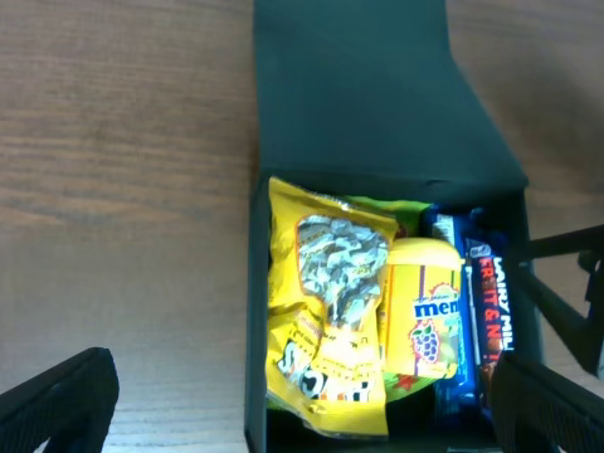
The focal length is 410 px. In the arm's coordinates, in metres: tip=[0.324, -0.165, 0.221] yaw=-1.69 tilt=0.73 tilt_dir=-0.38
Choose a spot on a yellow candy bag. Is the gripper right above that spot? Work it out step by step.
Yellow candy bag: pixel (331, 237)
Where the gripper would land: (232, 341)
Gap right in the image: about 0.056 m
Gap up in the image: about 0.068 m
Image right, in the arm's axes = (cos(yaw), sin(yaw)) = (cos(-1.69), sin(-1.69)) = (-0.119, -0.993)
Image up, in the arm's axes = (-sin(yaw), cos(yaw)) = (0.993, -0.119)
Move = gap right * image right + gap up * image up = 0.056 * (-0.119, -0.993) + 0.068 * (0.993, -0.119) = (0.061, -0.064) m
Goal = tip + move = (0.324, -0.165) + (0.061, -0.064) = (0.385, -0.229) m
Distance to move = sqrt(0.061^2 + (-0.064)^2) = 0.088 m
Lined up (within 0.02 m)? 0.088 >= 0.02, so no
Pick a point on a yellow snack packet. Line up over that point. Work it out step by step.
Yellow snack packet: pixel (420, 316)
Where the gripper would land: (232, 341)
Gap right in the image: about 0.119 m
Gap up in the image: about 0.018 m
Image right, in the arm's axes = (cos(yaw), sin(yaw)) = (cos(-1.69), sin(-1.69)) = (-0.119, -0.993)
Image up, in the arm's axes = (-sin(yaw), cos(yaw)) = (0.993, -0.119)
Move = gap right * image right + gap up * image up = 0.119 * (-0.119, -0.993) + 0.018 * (0.993, -0.119) = (0.004, -0.120) m
Goal = tip + move = (0.324, -0.165) + (0.004, -0.120) = (0.328, -0.285) m
Distance to move = sqrt(0.004^2 + (-0.120)^2) = 0.120 m
Lined up before moving (within 0.02 m)? 0.120 >= 0.02, so no
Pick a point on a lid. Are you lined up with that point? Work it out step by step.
Lid: pixel (370, 111)
Where the gripper would land: (232, 341)
Gap right in the image: about 0.095 m
Gap up in the image: about 0.174 m
Image right, in the arm's axes = (cos(yaw), sin(yaw)) = (cos(-1.69), sin(-1.69)) = (-0.119, -0.993)
Image up, in the arm's axes = (-sin(yaw), cos(yaw)) = (0.993, -0.119)
Move = gap right * image right + gap up * image up = 0.095 * (-0.119, -0.993) + 0.174 * (0.993, -0.119) = (0.161, -0.115) m
Goal = tip + move = (0.324, -0.165) + (0.161, -0.115) = (0.485, -0.280) m
Distance to move = sqrt(0.161^2 + (-0.115)^2) = 0.198 m
Lined up (within 0.02 m)? 0.198 >= 0.02, so no
